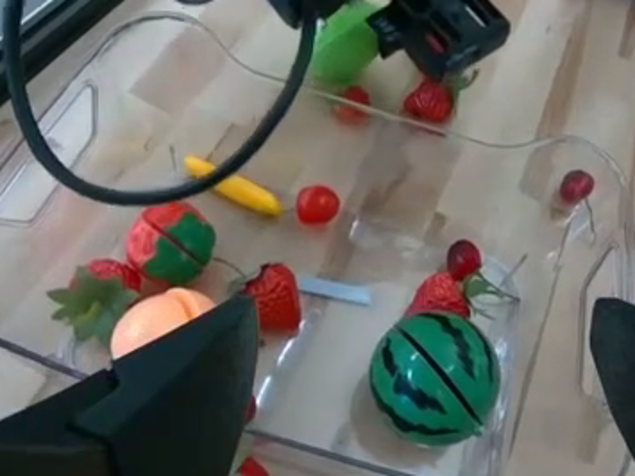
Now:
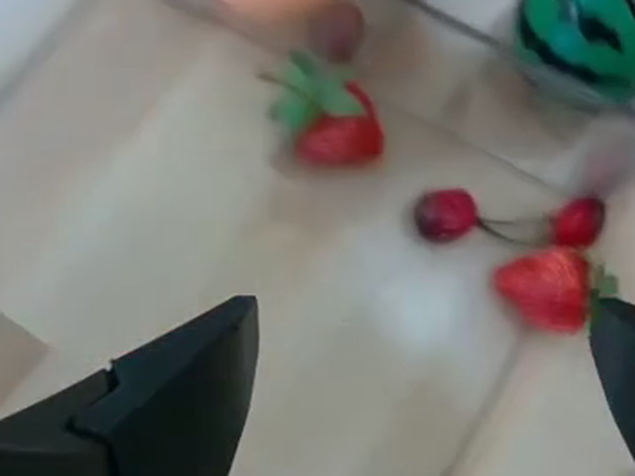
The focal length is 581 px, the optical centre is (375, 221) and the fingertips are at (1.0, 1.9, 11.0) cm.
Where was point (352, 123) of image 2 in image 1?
out of view
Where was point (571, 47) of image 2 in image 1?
[409, 412]
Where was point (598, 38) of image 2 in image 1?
[425, 405]
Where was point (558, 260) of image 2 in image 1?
out of view
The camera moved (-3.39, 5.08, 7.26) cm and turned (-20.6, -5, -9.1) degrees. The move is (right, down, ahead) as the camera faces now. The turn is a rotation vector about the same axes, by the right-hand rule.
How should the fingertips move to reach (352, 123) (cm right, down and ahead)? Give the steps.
In image 1: out of view, so can't triangulate
Depth by eye ≈ 20.3 cm
Right of the camera = (x − centre x) × depth ÷ focal length = (352 − 375) × 20.3 ÷ 581 = -0.8 cm
Down from the camera = (y − centre y) × depth ÷ focal length = (123 − 221) × 20.3 ÷ 581 = -3.4 cm
From the fingertips = (right, down, depth) − fingertips = (-0.8, -3.4, 20.3) − (1.0, 1.9, 11.0) = (-1.8, -5.3, 9.3) cm
Between the fingers? no
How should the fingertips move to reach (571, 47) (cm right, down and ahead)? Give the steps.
In image 1: (409, 412)
Lens distortion: small
Corrected for the turn = (409, 412) rotated by (20.6, 5, 9.1) degrees = (444, 205)
Shift in y = 205 − 47 = 158 px
Pixels from centre = 205 − 221 = -16 px
Depth = (focal length × move down − pixels from centre × move ahead) ÷ shift = (581 × 5.08 − (-16) × 7.26) ÷ 158 = (2951.48 − (-116.16)) ÷ 158 = 3067.64 ÷ 158 = 19.4 cm
Right of the camera = (x − centre x) × depth ÷ focal length = (571 − 375) × 19.4 ÷ 581 = 6.5 cm
Down from the camera = (y − centre y) × depth ÷ focal length = (47 − 221) × 19.4 ÷ 581 = -5.8 cm
From the fingertips = (right, down, depth) − fingertips = (6.5, -5.8, 19.4) − (1.0, 1.9, 11.0) = (5.5, -7.7, 8.4) cm
Between the fingers? no
